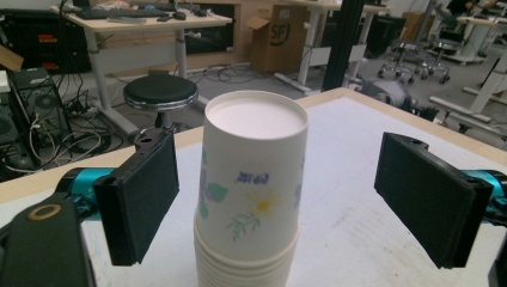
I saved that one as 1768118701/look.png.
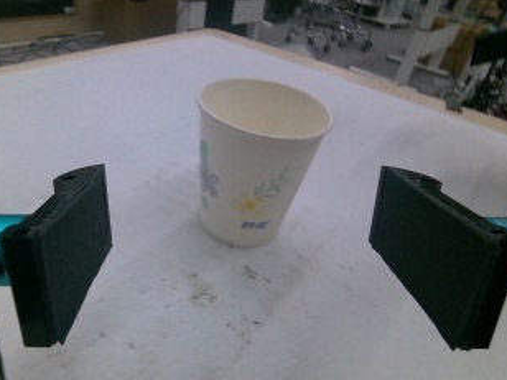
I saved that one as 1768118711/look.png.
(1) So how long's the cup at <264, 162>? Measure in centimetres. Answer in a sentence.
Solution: I'd guess 9.6cm.
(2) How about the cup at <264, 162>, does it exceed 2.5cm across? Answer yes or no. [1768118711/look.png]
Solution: Yes
